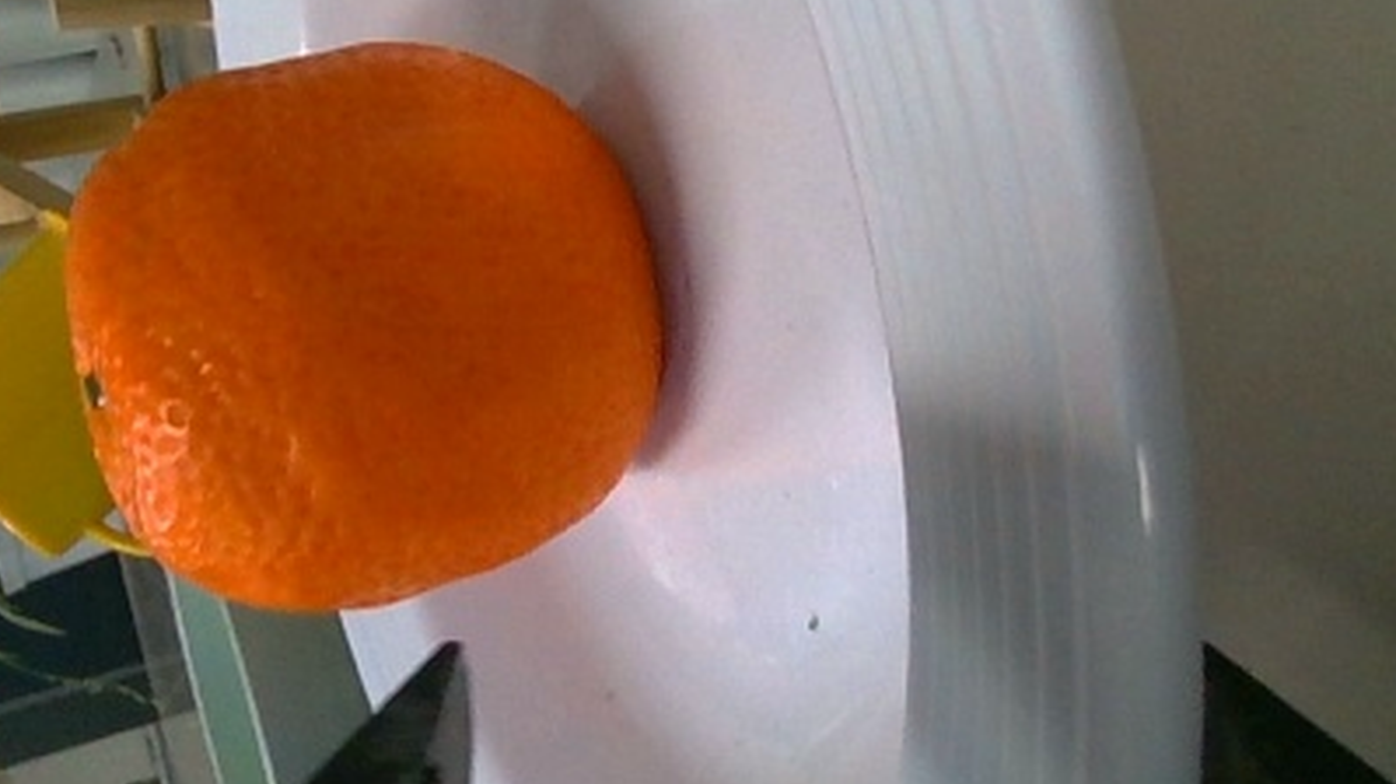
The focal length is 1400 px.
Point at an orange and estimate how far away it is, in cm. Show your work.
Location: (369, 327)
Opposite edges: (83, 384), (659, 268)
Size in the image = sqrt((659 - 83)^2 + (384 - 268)^2) = 588 px
True size: about 6.5 cm
Distance from the camera = focal length * true size / size in the image = 1400 * 6.5 / 588 = 15.5 cm
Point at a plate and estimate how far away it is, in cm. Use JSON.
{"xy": [960, 211], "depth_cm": 7.6}
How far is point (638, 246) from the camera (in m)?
0.17
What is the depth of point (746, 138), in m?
0.14
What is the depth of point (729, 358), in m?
0.16
